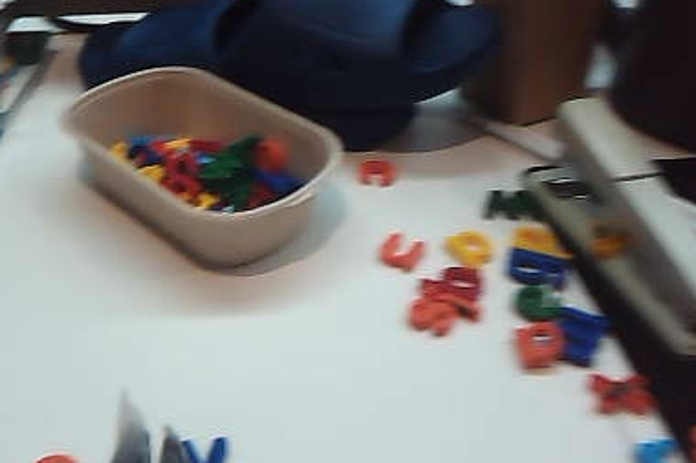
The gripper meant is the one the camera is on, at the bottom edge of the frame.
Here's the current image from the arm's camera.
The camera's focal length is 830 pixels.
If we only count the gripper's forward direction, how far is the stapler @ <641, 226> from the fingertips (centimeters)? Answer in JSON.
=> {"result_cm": 28.3}
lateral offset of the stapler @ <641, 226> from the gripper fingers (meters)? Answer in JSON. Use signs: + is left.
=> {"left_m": -0.214}
